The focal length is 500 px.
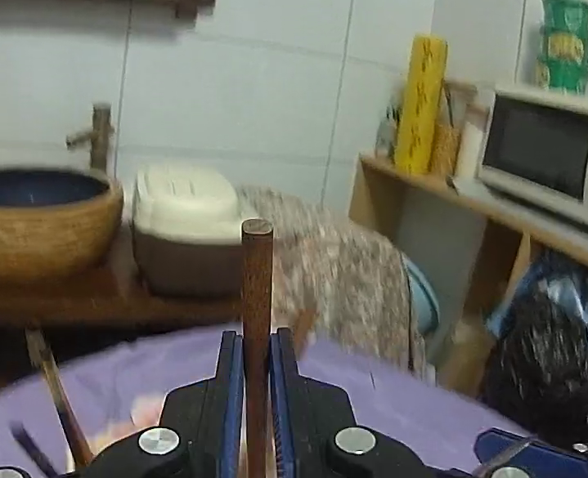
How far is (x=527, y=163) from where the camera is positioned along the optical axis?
101.5 cm

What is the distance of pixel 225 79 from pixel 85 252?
0.606 metres

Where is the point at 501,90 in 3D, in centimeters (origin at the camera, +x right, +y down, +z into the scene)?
(49.3, -34.2, 107.2)

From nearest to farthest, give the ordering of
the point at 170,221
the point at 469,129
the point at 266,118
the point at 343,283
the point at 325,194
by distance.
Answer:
1. the point at 170,221
2. the point at 343,283
3. the point at 469,129
4. the point at 266,118
5. the point at 325,194

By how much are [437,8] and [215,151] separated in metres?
0.810

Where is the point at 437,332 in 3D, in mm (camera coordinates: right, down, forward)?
(413, 267, 1381)

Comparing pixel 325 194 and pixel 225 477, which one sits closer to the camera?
pixel 225 477

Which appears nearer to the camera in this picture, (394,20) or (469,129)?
(469,129)

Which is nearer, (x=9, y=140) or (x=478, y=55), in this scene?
(x=9, y=140)

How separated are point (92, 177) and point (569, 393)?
3.364 ft

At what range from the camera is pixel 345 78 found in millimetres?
1352

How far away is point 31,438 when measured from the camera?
453 mm

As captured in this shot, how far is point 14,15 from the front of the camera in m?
0.941

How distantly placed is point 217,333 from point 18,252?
0.362 metres

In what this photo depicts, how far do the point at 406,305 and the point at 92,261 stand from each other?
666 mm

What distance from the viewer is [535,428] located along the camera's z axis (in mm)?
804

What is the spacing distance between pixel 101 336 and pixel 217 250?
11.20 inches

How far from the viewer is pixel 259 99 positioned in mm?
1272

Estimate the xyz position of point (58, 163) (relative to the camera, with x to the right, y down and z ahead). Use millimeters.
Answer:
(-566, -179, 1107)

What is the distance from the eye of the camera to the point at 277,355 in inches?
4.44

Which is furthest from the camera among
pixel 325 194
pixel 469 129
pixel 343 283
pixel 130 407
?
pixel 325 194

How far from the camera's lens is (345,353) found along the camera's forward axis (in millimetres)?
735

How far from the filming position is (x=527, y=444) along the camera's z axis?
0.186 m
